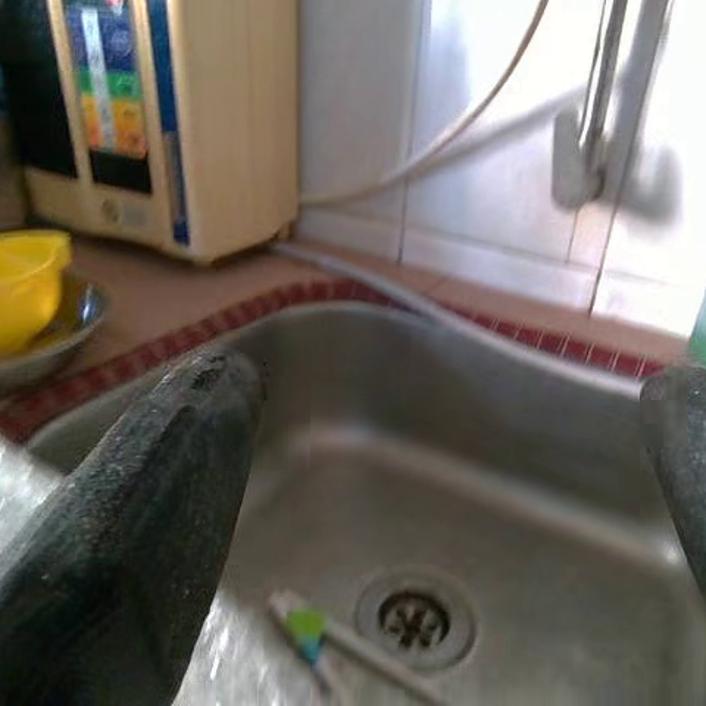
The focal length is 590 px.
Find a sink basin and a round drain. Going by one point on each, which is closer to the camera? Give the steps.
Sink basin: pixel (455, 496), depth ~ 51.9 cm
Round drain: pixel (412, 614), depth ~ 43.0 cm
Comparison: 43.0 < 51.9
Closer: round drain
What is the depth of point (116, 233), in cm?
51.9
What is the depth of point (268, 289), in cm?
50.5
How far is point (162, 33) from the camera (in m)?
0.422
